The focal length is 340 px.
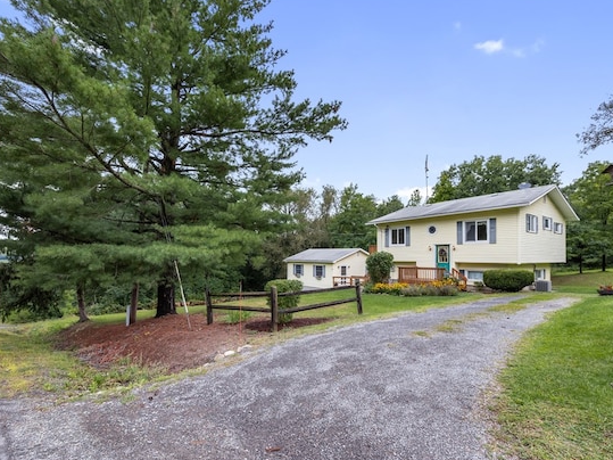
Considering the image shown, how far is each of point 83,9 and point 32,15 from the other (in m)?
1.08

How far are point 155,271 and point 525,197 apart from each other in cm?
1595

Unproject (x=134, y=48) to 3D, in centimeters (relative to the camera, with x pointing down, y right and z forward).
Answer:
(-381, -361, 695)

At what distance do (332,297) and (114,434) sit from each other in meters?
12.8

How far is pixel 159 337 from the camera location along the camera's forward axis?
25.8 feet

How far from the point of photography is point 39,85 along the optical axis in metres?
5.87

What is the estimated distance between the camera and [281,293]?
809 centimetres

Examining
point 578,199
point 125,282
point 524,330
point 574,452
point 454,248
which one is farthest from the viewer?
point 578,199

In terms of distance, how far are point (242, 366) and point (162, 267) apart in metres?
4.80

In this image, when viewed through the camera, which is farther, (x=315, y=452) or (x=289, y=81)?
(x=289, y=81)

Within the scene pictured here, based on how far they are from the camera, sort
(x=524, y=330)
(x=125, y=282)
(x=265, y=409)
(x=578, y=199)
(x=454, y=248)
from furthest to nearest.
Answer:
1. (x=578, y=199)
2. (x=454, y=248)
3. (x=125, y=282)
4. (x=524, y=330)
5. (x=265, y=409)

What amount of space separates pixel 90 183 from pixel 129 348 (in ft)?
13.8

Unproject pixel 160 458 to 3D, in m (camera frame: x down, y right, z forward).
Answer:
(1.90, -1.22, 2.79)

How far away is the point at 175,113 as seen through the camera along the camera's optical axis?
28.0 ft

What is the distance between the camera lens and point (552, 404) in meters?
3.40

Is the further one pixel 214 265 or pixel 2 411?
pixel 214 265

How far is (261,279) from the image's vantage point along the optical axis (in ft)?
104

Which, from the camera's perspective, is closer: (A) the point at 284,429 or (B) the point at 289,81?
(A) the point at 284,429

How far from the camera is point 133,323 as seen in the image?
407 inches

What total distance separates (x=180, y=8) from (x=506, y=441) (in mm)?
9787

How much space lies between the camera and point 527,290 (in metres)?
15.6

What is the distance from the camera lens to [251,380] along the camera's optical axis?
4454mm

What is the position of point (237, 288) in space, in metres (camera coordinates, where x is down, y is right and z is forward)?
(5.16, -6.16, 29.56)
